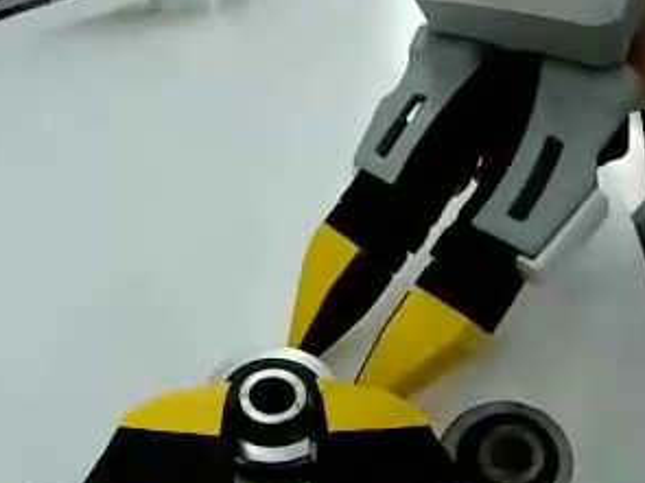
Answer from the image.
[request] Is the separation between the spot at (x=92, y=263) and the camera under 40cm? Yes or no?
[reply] yes
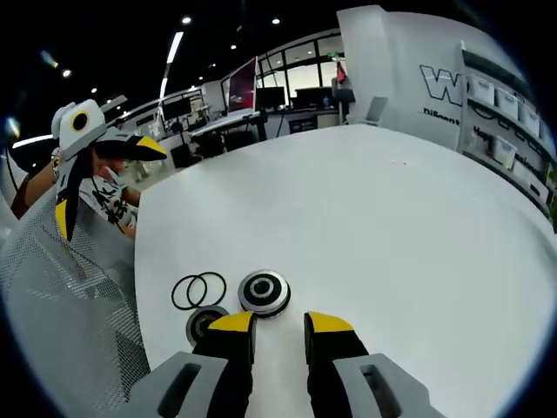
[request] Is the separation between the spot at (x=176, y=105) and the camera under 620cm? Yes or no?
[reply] yes
